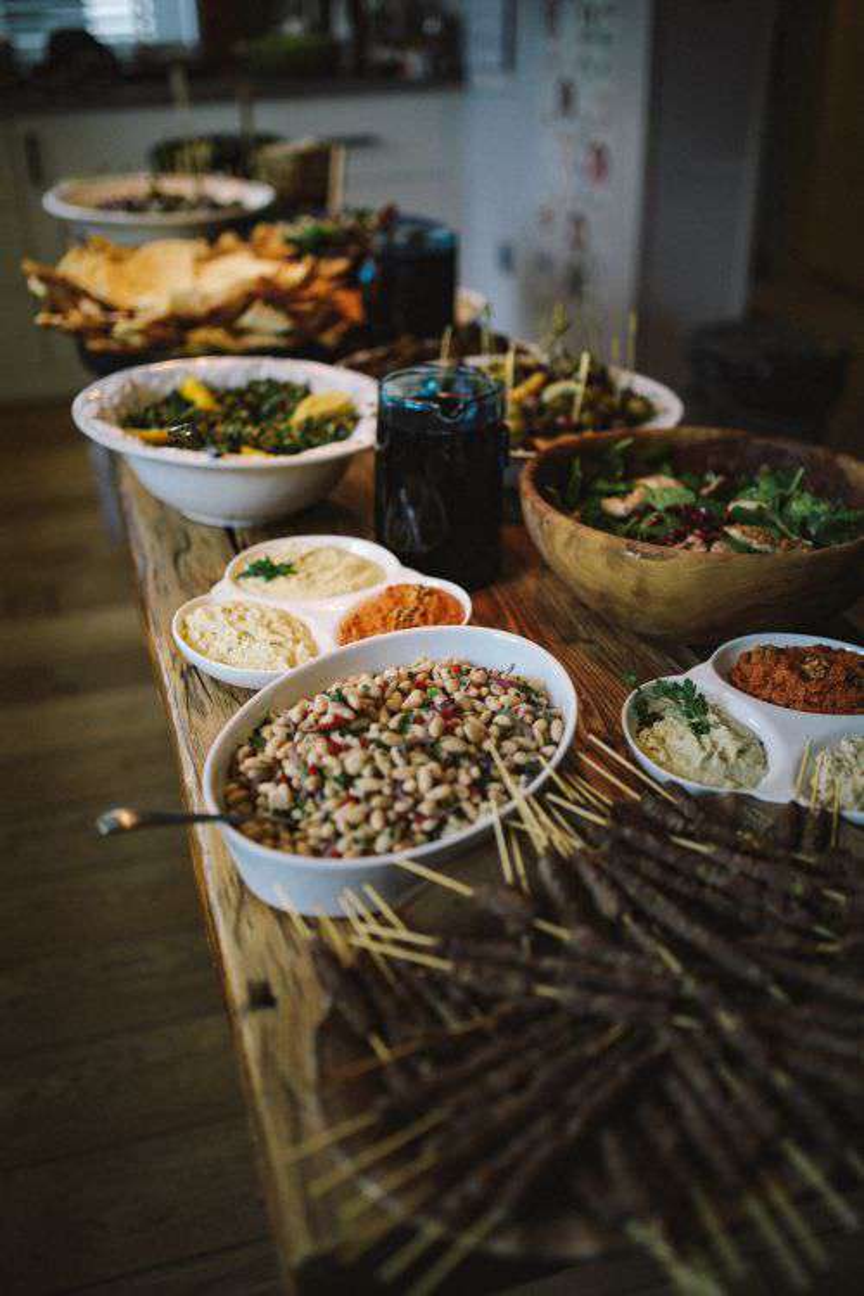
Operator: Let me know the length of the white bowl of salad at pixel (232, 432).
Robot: It's 0.31 m long.
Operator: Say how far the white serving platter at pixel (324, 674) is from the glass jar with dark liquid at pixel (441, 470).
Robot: They're about 0.27 m apart.
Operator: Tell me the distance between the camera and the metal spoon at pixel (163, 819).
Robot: 1.18 m.
